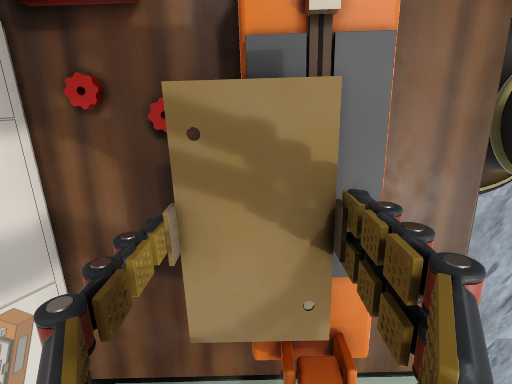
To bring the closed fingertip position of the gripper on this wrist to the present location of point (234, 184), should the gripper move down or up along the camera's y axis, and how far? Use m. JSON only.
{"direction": "up", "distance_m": 0.029}

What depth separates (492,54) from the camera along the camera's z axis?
0.808 feet

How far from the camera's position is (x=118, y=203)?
283mm

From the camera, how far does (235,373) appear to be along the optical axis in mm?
340

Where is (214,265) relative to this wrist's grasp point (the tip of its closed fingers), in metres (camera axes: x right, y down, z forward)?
(-0.025, 0.020, 0.021)

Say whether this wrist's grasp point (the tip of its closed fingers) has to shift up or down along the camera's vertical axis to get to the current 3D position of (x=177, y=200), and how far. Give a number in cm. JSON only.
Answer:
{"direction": "up", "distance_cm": 2.0}

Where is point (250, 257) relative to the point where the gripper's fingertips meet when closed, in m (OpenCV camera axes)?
(-0.003, 0.015, 0.019)

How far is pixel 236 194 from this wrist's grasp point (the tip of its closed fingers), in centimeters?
2.7

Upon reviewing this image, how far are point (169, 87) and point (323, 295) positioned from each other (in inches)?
5.96

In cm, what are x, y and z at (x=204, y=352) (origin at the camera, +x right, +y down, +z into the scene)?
(-5.5, 17.2, 33.1)

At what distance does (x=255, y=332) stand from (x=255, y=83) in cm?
15.4

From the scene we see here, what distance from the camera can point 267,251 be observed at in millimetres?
185

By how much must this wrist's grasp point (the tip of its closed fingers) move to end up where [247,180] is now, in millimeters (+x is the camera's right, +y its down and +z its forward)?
(-5, -31, 5)

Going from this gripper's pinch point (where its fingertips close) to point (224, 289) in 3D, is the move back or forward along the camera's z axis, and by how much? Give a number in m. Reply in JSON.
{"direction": "forward", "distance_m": 0.026}

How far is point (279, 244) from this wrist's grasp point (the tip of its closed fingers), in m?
0.02

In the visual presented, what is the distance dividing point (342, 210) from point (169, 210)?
0.09 meters

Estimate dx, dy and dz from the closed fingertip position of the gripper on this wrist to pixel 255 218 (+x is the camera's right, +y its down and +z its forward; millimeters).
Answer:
(0, -9, 12)

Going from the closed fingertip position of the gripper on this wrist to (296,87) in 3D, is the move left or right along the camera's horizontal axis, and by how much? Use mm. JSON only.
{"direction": "right", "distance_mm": 21}

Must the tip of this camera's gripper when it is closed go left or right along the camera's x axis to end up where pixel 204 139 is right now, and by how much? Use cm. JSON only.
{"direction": "left", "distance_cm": 2.8}

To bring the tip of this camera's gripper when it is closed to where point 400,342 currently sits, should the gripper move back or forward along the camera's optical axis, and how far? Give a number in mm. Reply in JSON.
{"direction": "back", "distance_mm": 58}
